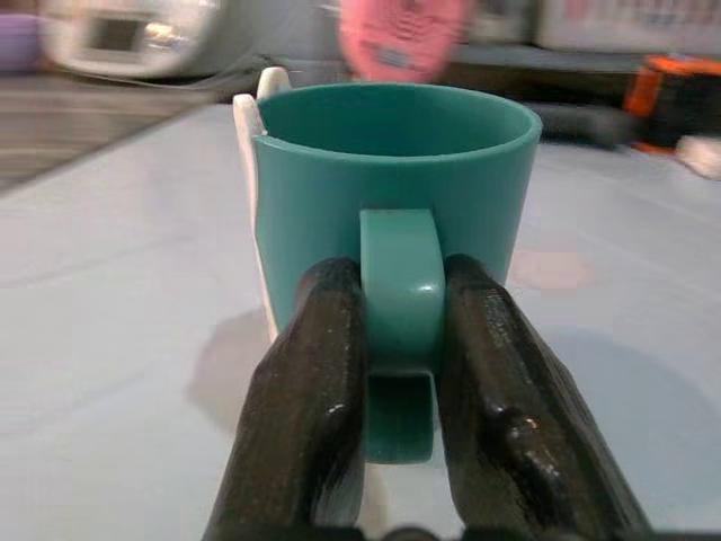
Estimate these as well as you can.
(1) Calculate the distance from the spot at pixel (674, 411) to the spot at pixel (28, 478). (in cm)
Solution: Approx. 20.7 cm
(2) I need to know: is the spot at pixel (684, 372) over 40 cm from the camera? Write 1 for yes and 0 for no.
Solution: 0
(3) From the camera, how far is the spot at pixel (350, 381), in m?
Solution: Approx. 0.061 m
